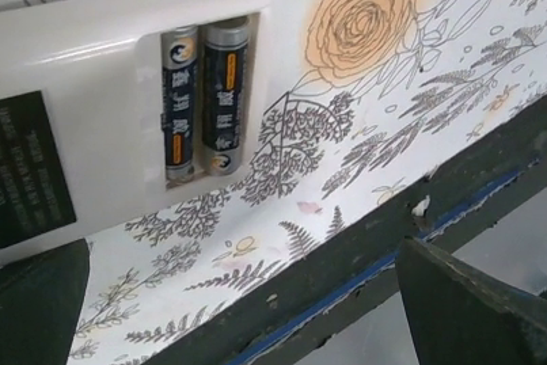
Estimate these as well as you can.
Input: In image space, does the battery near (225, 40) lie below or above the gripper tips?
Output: Above.
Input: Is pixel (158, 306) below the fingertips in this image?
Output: Yes.
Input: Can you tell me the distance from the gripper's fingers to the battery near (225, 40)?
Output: Approximately 62 mm.
